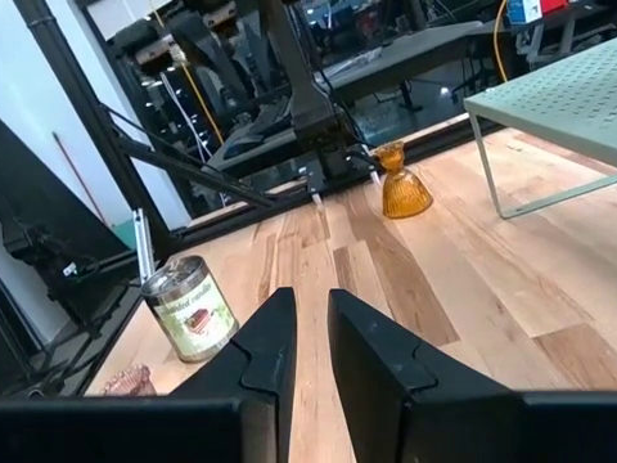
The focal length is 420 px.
- Between pixel (x=49, y=93) and pixel (x=9, y=136), how far is it, in centimetres? Roughly is fine. Use a full sentence.
- The direct distance between pixel (x=9, y=136) and pixel (x=49, y=93) works out to 59cm.
- Between pixel (x=142, y=50) and pixel (x=16, y=63), how far is it, in centimetres? Roughly is fine. Use a full sentence.
- The direct distance between pixel (x=16, y=63) and pixel (x=142, y=50) works out to 334cm.
- Between pixel (x=559, y=118) and pixel (x=499, y=377), how far is it, in centimetres? Roughly is fine. Use a full sentence.
- The direct distance between pixel (x=499, y=377) and pixel (x=559, y=118) works out to 18cm.
- How far does pixel (x=49, y=93) lie from the point of view of this shot, in centimetres? Roughly is fine. Use a full sentence.
- The z-distance from the camera to pixel (x=49, y=93) is 306cm.
- Could you estimate how far pixel (x=499, y=377) is from the camera, in centimetres? Roughly is fine. Use a full sentence.
- Measured from the camera, pixel (x=499, y=377) is 29cm away.
- Work out how far pixel (x=142, y=50) is from the camera's viewpoint. Measure in centimetres. Roughly is fine. Use a full sentence.
- The z-distance from the camera to pixel (x=142, y=50) is 39cm.
- What's the camera's distance to pixel (x=9, y=136), in centimetres? Roughly is fine. Use a full sentence.
- From where the picture was taken, pixel (x=9, y=136) is about 265cm away.
